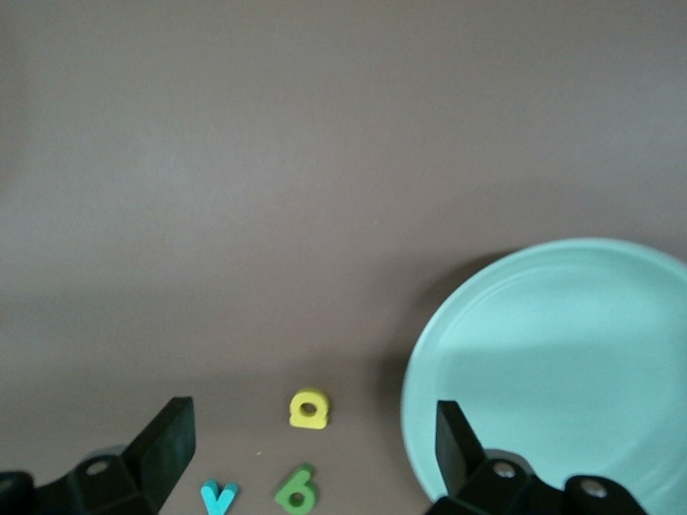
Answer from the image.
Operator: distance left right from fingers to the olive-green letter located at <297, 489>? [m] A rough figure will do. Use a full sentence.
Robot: The lateral move that lines the hand up with the olive-green letter located at <297, 489> is 0.02 meters left.
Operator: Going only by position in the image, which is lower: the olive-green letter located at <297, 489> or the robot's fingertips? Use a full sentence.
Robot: The olive-green letter located at <297, 489> is lower in the image.
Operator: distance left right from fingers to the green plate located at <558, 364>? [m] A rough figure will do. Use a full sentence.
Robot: The lateral move that lines the hand up with the green plate located at <558, 364> is 0.14 meters right.
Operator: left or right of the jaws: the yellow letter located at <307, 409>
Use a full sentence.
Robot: The yellow letter located at <307, 409> lies to the gripper's left.
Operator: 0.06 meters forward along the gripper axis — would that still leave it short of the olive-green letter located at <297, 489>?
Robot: yes
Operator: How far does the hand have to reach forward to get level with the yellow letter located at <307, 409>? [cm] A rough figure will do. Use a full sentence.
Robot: In the pointing direction, the distance still to close between the jaws and the yellow letter located at <307, 409> is 11 centimeters.
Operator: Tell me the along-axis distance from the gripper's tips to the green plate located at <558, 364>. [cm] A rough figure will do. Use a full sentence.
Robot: The forward offset of the green plate located at <558, 364> from the gripper's fingertips along the tool axis is 9 centimeters.
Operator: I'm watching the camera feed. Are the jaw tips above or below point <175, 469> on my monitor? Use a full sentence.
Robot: In the photo, the jaw tips are above point <175, 469>.
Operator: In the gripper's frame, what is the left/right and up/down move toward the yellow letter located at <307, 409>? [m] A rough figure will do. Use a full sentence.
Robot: Aligning the claw with the yellow letter located at <307, 409> in the gripper's own frame takes 0.01 meters left and 0.05 meters down.
